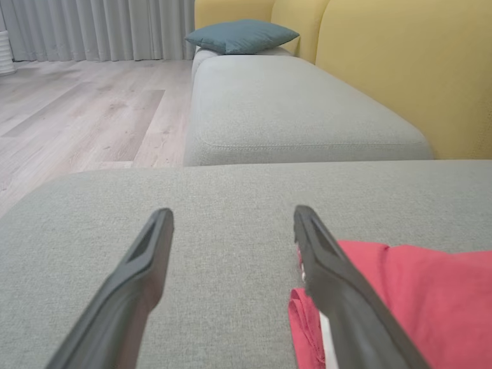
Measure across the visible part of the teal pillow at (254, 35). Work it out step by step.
Physical span ~ 64.8 cm
Opposite edges: (186, 39), (298, 34)
Apparent span = sqrt((298 - 186)**2 + (39 - 34)**2) = 112 px
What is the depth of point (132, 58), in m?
3.568
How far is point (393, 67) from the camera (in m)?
0.906
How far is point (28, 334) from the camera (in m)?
0.240
